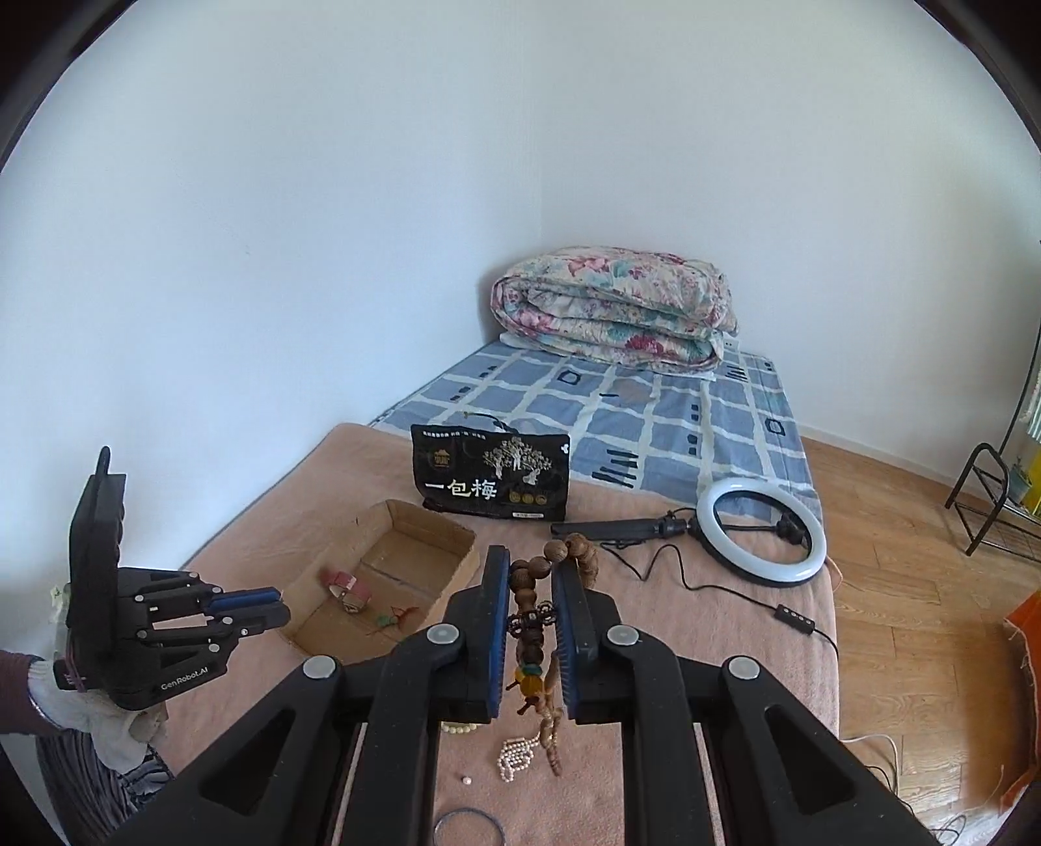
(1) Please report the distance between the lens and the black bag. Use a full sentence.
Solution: The distance between the lens and the black bag is 59.3 cm.
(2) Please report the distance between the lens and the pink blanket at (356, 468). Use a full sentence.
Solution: The distance between the lens and the pink blanket at (356, 468) is 71.7 cm.
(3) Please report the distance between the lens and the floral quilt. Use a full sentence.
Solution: The distance between the lens and the floral quilt is 104.5 cm.
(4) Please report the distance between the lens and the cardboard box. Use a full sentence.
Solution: The distance between the lens and the cardboard box is 54.9 cm.
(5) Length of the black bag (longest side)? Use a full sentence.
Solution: Tip to tip, the black bag measures about 23.5 cm.
